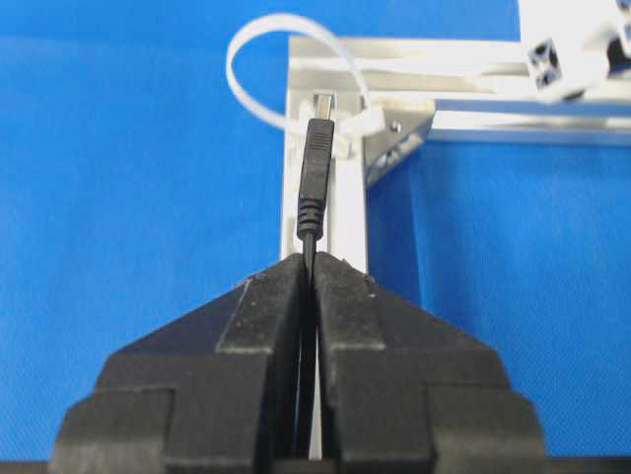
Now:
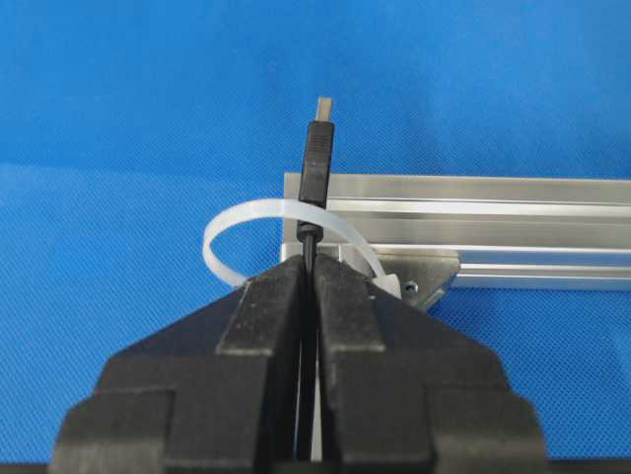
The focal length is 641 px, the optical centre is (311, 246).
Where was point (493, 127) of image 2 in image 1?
[471, 16]
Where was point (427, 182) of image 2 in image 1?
[410, 46]
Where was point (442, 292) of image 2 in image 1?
[420, 141]
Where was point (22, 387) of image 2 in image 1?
[72, 211]
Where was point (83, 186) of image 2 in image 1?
[117, 59]
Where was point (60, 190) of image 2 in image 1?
[97, 62]
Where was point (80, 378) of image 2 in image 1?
[120, 205]
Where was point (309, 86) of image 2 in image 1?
out of view
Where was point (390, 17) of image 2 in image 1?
out of view
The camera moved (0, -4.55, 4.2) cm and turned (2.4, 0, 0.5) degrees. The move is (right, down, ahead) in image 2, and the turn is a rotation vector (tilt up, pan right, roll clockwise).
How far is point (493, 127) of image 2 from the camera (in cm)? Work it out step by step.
In image 1: (471, 16)
Lens distortion: small
With the camera's turn undone = (471, 16) rotated by (-2.4, 0, -0.5) degrees = (467, 45)
Shift in y = 45 - 127 = -82 px
Pixels from centre = 45 - 246 = -201 px
Depth = (focal length * move down - pixels from centre * move ahead) / shift = (641 * (-4.55) - (-201) * 4.2) / (-82) = (-2916.55 - (-844.2)) / (-82) = -2072.35 / (-82) = 25.3 cm
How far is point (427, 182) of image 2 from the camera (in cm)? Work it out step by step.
In image 1: (410, 46)
Lens distortion: small
With the camera's turn undone = (410, 46) rotated by (-2.4, 0, -0.5) degrees = (407, 74)
Shift in y = 74 - 182 = -108 px
Pixels from centre = 74 - 246 = -172 px
Depth = (focal length * move down - pixels from centre * move ahead) / shift = (641 * (-4.55) - (-172) * 4.2) / (-108) = (-2916.55 - (-722.4)) / (-108) = -2194.15 / (-108) = 20.3 cm
